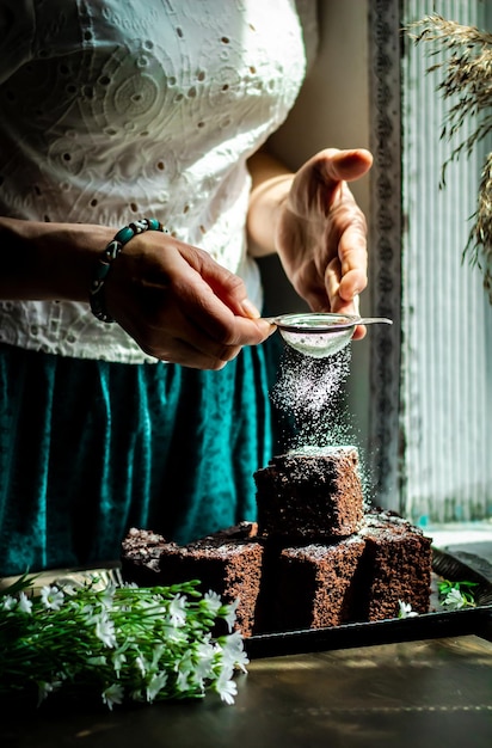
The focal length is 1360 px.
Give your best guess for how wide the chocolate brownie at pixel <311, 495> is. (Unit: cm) 6.3 centimetres
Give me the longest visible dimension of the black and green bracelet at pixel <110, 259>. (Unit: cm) 6.8 centimetres
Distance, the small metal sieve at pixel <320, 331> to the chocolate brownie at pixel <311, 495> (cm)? 11.5 centimetres
